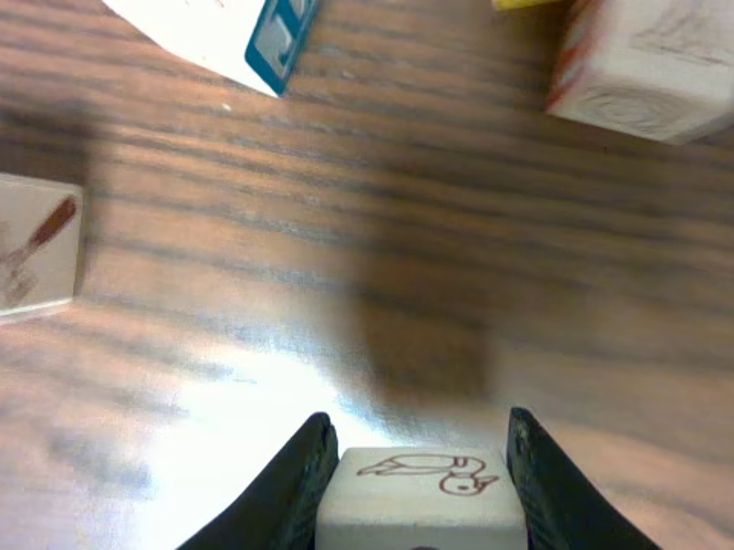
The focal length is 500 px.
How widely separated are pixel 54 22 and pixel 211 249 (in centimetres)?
6.8

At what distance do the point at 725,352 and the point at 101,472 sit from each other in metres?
0.167

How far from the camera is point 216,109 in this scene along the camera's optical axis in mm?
128

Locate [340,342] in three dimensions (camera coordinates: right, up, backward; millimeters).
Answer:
(-7, -17, -129)

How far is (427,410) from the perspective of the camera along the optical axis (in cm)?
12.8

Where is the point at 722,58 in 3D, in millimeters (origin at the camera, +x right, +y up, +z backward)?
(66, 40, -86)

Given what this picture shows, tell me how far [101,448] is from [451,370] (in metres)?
0.094

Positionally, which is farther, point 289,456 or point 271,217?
point 271,217

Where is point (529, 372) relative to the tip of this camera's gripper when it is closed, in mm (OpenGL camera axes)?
(34, 9, -31)

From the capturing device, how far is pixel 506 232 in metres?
0.124

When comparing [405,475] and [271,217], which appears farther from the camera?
[271,217]

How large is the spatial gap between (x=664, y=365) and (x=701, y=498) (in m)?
0.038

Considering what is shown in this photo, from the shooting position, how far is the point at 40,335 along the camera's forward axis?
0.135 m

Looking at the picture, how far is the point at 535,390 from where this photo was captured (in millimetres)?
126

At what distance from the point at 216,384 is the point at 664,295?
118mm

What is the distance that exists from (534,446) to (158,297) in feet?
0.327

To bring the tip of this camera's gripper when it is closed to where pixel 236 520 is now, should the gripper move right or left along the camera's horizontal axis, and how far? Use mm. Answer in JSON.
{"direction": "left", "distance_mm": 24}

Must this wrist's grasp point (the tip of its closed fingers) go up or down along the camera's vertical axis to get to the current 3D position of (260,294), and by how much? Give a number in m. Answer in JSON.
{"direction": "up", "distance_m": 0.030}

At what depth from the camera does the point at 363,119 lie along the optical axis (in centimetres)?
12.4

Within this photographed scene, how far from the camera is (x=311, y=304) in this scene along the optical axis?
0.129m

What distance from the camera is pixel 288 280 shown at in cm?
12.9

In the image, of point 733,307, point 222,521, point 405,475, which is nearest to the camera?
point 222,521

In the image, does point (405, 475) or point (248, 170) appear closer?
point (405, 475)

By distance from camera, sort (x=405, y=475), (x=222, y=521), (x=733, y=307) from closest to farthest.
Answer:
(x=222, y=521), (x=405, y=475), (x=733, y=307)

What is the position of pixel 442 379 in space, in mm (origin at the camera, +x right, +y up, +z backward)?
(20, -27, -127)

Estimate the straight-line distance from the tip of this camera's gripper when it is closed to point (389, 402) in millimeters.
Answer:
35

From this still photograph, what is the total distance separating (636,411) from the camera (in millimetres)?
124
